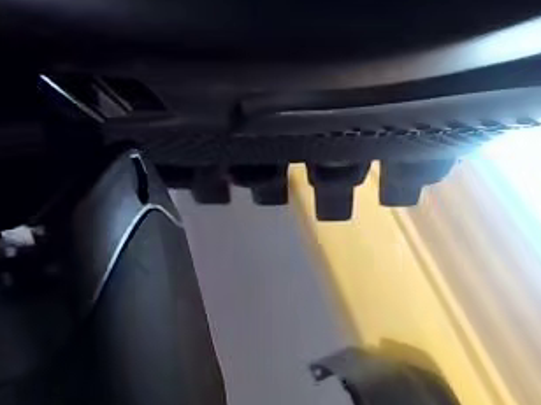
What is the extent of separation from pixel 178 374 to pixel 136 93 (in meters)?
0.036

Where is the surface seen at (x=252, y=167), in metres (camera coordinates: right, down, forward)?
(-0.004, -0.007, 0.105)

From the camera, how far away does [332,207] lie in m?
0.115

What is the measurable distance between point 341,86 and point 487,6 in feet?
0.050

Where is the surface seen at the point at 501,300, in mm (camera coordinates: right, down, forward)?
(84, 36, 195)

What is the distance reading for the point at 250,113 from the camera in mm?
66

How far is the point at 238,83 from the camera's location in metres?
0.058

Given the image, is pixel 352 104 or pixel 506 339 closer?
pixel 352 104

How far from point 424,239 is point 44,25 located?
0.594ft

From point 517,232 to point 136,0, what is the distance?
0.192 meters

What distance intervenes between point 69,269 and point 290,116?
3.3 centimetres

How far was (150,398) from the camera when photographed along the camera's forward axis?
62 mm

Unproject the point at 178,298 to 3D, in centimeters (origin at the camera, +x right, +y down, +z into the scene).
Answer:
(-1.3, 1.4, 7.2)

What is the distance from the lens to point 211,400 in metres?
0.079

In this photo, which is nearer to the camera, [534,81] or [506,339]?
[534,81]

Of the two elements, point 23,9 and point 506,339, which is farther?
point 506,339

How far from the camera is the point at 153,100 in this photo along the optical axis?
64 millimetres

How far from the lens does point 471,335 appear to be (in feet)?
0.625

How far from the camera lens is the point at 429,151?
0.268 feet

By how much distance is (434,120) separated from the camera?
0.225ft
